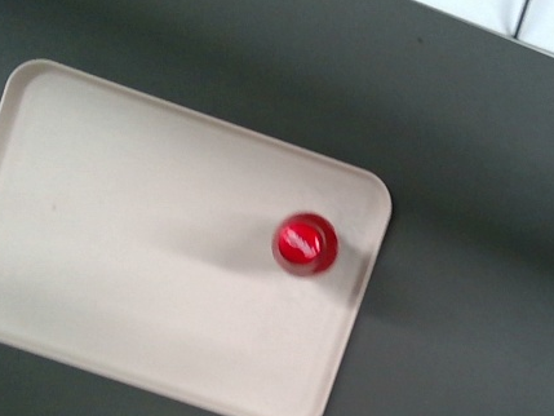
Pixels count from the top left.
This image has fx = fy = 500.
depth check: the tray located at (116, 230) vs the coke bottle located at (305, 243), which is farther
Answer: the tray
What's the minimum gripper opening that fits around the coke bottle located at (305, 243)?
Answer: roughly 48 millimetres
